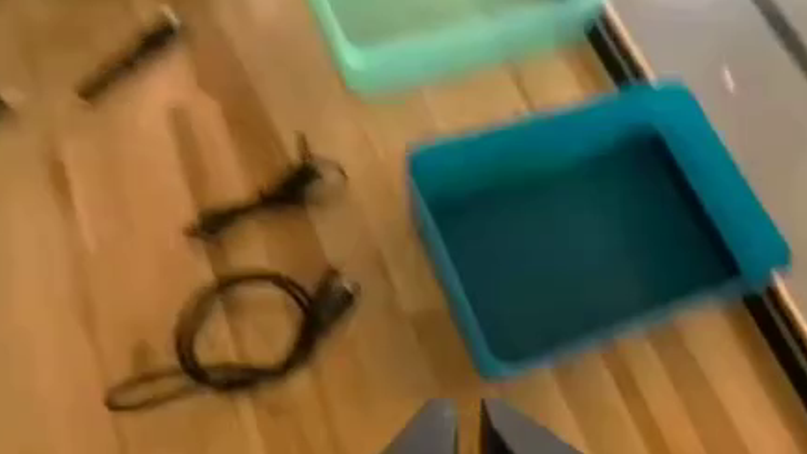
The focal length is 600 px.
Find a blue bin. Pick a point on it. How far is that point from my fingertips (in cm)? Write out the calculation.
Where the fingertips would meet: at (475, 420), depth: about 10.9 cm
Blue bin: at (594, 220), depth: about 52.5 cm
Ahead = object depth - fingertip depth = 52.5 - 10.9 = 41.6 cm
Right of the fingertips: about 14.4 cm
Down from the fingertips: about -10.3 cm
Straight-line distance = sqrt(ahead^2 + right^2 + down^2) = sqrt(41.6^2 + 14.4^2 + (-10.3)^2) = 45.2 cm
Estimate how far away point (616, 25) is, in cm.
58.4
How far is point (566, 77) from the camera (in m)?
0.582
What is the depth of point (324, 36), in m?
0.567
